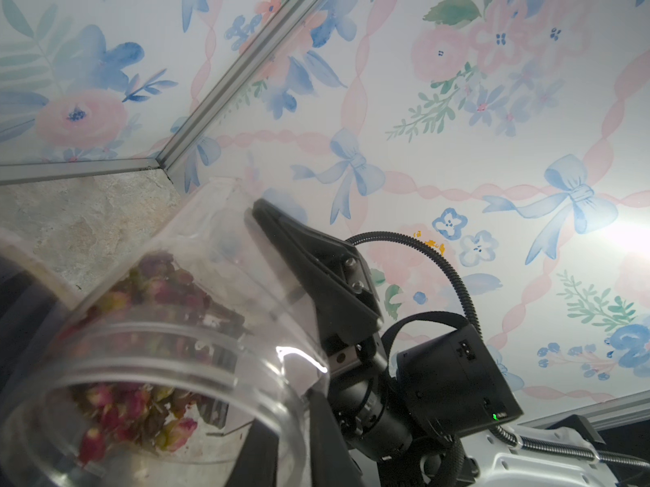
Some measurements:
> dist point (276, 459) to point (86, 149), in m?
The distance of point (276, 459) from point (86, 149) is about 0.588 metres.
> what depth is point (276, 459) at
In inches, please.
The z-distance from the camera to point (276, 459) is 2.6 inches.
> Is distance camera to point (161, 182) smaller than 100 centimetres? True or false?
true
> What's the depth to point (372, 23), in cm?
Looking through the camera, point (372, 23) is about 52.6 centimetres away.
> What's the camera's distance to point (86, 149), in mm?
Point (86, 149) lies at roughly 437 millimetres from the camera.
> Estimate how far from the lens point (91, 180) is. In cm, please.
From where the picture was taken, point (91, 180) is about 42.5 centimetres away.
